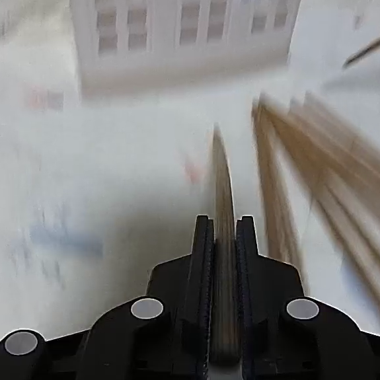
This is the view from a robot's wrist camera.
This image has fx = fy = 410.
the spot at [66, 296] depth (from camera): 0.216 meters.
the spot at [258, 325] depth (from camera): 0.077 meters.
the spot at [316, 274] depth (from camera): 0.229 meters.
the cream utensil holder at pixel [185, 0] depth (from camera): 0.263 meters.
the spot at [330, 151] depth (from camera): 0.286 meters.
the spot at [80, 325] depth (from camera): 0.206 meters.
